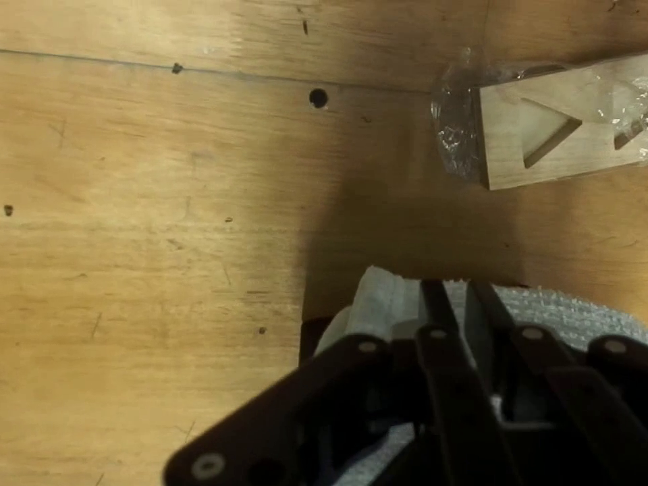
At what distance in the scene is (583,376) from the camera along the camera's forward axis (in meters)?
0.097

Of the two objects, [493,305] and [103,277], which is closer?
[493,305]

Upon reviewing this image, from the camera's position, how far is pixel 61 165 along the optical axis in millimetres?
260

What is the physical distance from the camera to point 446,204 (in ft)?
0.881

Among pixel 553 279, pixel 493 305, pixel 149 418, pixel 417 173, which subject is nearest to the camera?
pixel 493 305

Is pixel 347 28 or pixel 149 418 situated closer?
pixel 347 28

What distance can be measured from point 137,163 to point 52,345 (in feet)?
0.385

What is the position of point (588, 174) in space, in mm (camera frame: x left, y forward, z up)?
(-145, 261, 38)

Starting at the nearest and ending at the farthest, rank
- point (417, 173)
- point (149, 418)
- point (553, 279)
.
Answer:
point (417, 173), point (553, 279), point (149, 418)

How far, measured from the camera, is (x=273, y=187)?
0.869 feet

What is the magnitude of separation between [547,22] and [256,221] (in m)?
0.180

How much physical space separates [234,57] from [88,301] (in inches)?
6.04

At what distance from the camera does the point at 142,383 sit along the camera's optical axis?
29.9cm

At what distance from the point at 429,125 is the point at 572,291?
0.442 feet

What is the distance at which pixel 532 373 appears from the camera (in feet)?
0.341

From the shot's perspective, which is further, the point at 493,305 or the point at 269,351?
the point at 269,351

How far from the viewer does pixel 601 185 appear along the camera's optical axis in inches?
10.48

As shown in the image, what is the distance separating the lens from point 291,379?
10.9cm

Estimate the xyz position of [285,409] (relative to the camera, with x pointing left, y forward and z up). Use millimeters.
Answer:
(7, 98, -33)

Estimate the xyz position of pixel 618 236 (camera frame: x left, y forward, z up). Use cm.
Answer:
(-17.2, 27.6, 0.4)

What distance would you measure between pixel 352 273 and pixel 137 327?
12.5cm

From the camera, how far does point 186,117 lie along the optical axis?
25.3 cm

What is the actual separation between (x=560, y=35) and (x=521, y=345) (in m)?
0.192
